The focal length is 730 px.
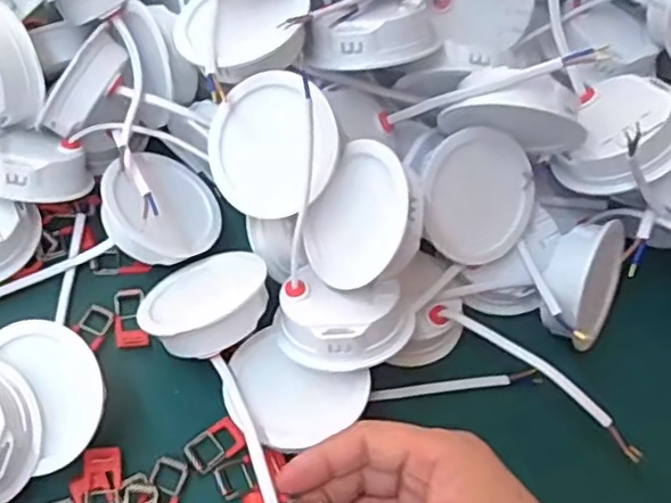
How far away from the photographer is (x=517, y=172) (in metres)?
0.418

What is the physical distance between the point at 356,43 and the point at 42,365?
0.225 meters

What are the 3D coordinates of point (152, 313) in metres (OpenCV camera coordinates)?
(-0.097, 0.033, 0.373)

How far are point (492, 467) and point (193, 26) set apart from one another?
0.862ft

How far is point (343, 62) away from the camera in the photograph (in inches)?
15.10

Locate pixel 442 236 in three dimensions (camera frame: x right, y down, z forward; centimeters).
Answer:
(5.4, -0.8, 39.7)

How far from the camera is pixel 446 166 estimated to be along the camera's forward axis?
39.5 centimetres

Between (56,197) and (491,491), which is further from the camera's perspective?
(56,197)

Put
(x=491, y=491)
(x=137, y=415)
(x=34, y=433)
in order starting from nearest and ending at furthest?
(x=491, y=491) < (x=34, y=433) < (x=137, y=415)

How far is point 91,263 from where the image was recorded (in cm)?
41.0

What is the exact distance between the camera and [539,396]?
0.422 m

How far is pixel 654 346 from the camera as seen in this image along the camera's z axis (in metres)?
0.452

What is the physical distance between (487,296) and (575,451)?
0.094 metres

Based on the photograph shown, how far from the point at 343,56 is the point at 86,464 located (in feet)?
0.803

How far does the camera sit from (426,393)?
0.413 metres

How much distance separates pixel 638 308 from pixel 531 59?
0.161 metres

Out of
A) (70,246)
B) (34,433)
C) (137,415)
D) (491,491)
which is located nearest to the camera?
(491,491)

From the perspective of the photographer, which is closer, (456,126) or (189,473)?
(189,473)

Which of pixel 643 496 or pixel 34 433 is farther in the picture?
pixel 643 496

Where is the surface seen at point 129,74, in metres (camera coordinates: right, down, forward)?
(-0.119, -0.101, 0.405)

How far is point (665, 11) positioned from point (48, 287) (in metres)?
0.373

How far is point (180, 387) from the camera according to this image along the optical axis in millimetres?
383

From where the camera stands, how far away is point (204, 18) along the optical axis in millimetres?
387
